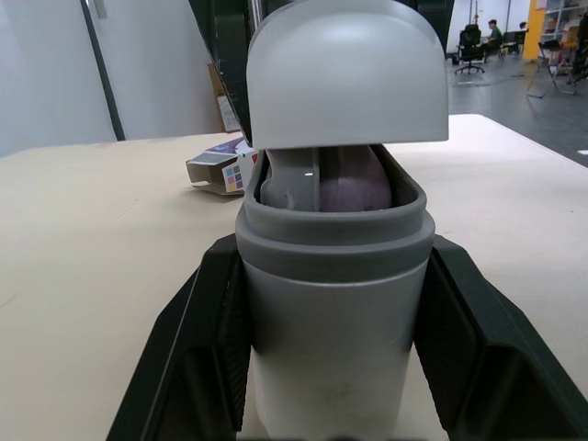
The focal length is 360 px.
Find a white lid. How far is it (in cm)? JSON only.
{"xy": [344, 73], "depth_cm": 6.2}
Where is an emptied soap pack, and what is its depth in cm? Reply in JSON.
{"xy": [221, 170], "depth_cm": 31.8}
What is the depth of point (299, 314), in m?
0.07
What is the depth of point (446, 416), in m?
0.07
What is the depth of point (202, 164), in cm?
33.3
